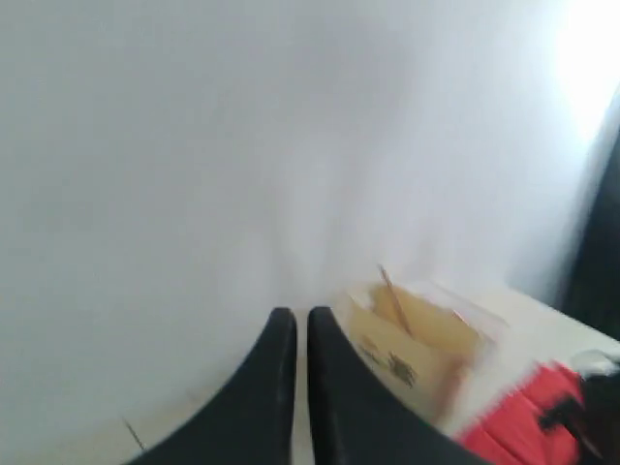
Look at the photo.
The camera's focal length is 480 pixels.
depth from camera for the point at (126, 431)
Approx. 71.5 centimetres.
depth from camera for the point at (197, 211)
Approx. 64.3 centimetres.
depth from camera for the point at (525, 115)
Approx. 102.6 centimetres.
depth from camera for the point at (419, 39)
Approx. 77.3 centimetres.
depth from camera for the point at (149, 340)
Approx. 67.6 centimetres.
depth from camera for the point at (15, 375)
Approx. 58.8 centimetres.
